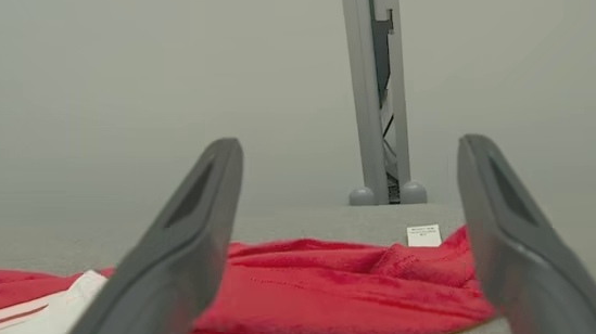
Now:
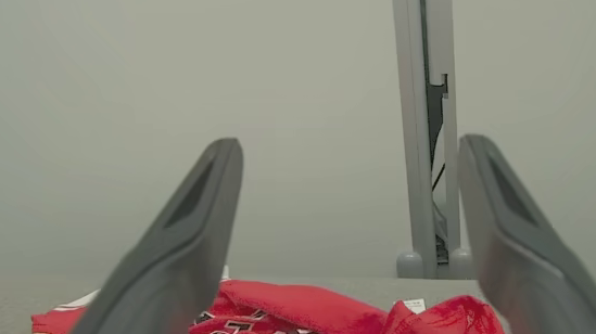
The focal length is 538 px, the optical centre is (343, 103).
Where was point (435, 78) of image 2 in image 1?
[381, 15]
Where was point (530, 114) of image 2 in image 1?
[474, 48]
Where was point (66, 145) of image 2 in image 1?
[6, 97]
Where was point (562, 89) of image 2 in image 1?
[505, 22]
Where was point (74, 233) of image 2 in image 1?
[22, 187]
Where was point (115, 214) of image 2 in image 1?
[63, 165]
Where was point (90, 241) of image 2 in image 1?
[39, 194]
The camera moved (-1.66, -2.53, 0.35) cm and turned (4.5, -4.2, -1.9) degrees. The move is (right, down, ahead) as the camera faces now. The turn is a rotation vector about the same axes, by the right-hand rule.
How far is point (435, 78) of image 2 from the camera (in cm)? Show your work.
Match in image 1: (381, 15)
Lens distortion: small
With the camera's turn undone = (381, 15) rotated by (-4.5, 4.2, 1.9) degrees = (423, 59)
Parallax in y = 59 - 78 = -19 px
Pixels from centre = 59 - 103 = -44 px
Depth = (focal length * move down - pixels from centre * move ahead) / parallax = (538 * (-2.53) - (-44) * 0.35) / (-19) = (-1361.14 - (-15.4)) / (-19) = -1345.74 / (-19) = 70.8 cm
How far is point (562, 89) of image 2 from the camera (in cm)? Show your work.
Match in image 1: (505, 22)
Lens distortion: small
With the camera's turn undone = (505, 22) rotated by (-4.5, 4.2, 1.9) degrees = (549, 69)
Parallax in y = 69 - 89 = -20 px
Pixels from centre = 69 - 103 = -34 px
Depth = (focal length * move down - pixels from centre * move ahead) / parallax = (538 * (-2.53) - (-34) * 0.35) / (-20) = (-1361.14 - (-11.9)) / (-20) = -1349.24 / (-20) = 67.5 cm
